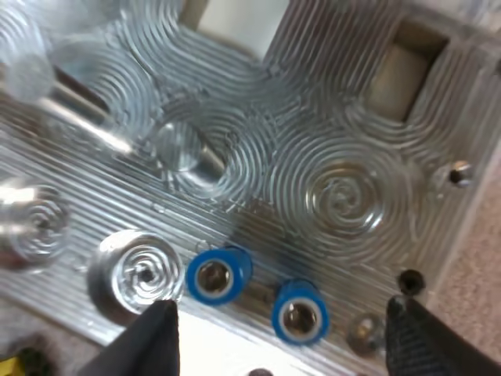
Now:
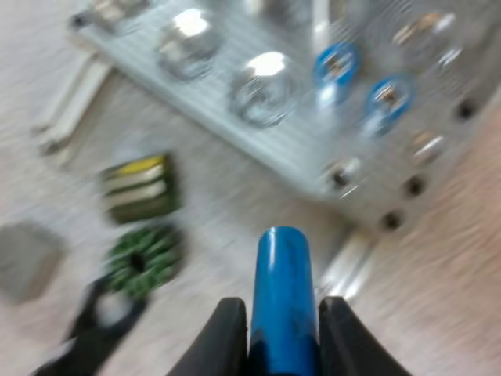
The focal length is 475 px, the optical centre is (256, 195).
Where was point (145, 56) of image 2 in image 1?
out of view
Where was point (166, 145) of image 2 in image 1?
[33, 326]
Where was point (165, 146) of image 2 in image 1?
[32, 328]
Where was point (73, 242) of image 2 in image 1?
out of view
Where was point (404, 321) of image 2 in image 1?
out of view
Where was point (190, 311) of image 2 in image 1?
out of view
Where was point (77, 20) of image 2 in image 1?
out of view
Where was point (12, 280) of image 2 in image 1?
out of view
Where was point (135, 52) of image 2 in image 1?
out of view
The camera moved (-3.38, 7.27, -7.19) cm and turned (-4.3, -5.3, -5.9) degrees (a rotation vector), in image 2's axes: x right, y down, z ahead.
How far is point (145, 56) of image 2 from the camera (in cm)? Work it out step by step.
Same point in image 1: out of view, so can't triangulate
Estimated depth ≈ 28.2 cm
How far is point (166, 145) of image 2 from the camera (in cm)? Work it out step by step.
Same point in image 1: (33, 326)
Lens distortion: small
Without the rotation = (33, 326) rotated by (4.3, 5.3, 5.9) degrees = (78, 264)
Shift in y = 264 - 145 = 119 px
Pixels from centre = 264 - 195 = 69 px
Depth = (focal length * move down - pixels from centre * move ahead) / shift = (475 * 7.27 - 69 * (-7.19)) / 119 = (3453.25 - (-496.11)) / 119 = 3949.36 / 119 = 33.2 cm
